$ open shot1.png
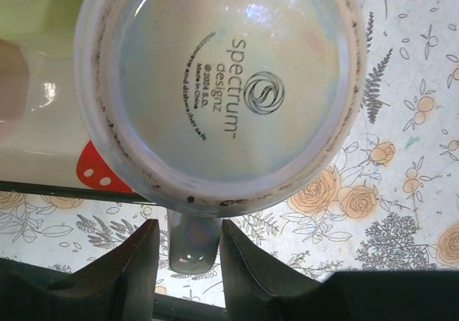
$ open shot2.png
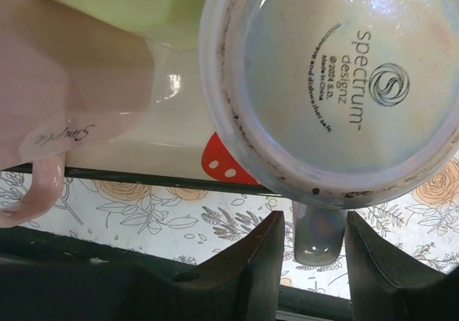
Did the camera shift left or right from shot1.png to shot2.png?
left
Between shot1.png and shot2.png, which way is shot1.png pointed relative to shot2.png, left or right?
right
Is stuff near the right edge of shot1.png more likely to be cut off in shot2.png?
yes
